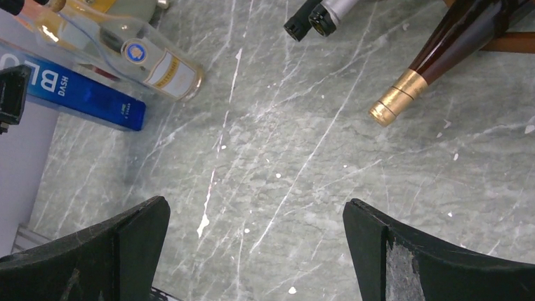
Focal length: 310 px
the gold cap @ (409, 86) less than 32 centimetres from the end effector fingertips yes
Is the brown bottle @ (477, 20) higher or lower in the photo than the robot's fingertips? higher
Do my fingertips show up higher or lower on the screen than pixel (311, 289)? higher
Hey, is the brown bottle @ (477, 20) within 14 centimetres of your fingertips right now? no
